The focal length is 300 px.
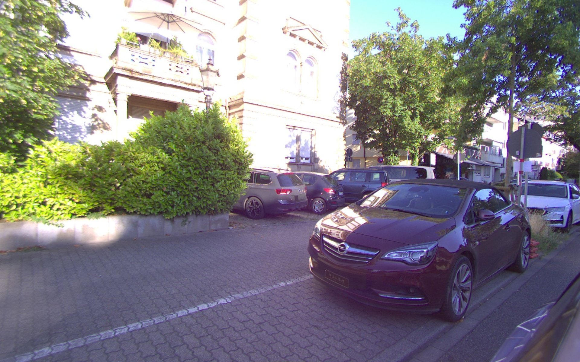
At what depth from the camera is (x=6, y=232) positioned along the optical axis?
4.69 metres

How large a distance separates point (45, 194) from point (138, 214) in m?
1.50

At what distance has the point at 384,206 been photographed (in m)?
3.98

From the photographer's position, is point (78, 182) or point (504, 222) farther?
point (78, 182)

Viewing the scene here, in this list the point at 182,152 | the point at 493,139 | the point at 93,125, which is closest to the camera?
the point at 182,152

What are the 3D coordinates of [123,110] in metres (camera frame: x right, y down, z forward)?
(-6.61, -2.61, 12.19)

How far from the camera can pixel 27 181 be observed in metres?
5.09

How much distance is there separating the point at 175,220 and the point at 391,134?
17095 mm

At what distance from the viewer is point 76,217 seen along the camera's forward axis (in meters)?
5.25

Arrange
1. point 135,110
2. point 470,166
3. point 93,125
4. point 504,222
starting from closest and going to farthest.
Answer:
point 504,222
point 93,125
point 135,110
point 470,166

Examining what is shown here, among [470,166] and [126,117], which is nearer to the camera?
[126,117]

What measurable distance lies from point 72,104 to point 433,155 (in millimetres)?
23674

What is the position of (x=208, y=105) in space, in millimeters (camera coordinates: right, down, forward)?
(-1919, -1709, 7395)

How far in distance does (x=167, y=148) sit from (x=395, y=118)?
1421 centimetres

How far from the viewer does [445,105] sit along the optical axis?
51.1ft

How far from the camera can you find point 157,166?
234 inches

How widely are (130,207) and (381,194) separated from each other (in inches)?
180

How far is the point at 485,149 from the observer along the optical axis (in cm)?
3974

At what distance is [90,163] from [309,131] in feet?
43.5

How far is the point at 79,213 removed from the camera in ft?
17.2

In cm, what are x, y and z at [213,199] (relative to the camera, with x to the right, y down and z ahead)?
(-161, 47, 664)

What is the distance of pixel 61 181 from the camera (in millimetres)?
4960

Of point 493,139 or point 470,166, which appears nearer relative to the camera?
point 470,166
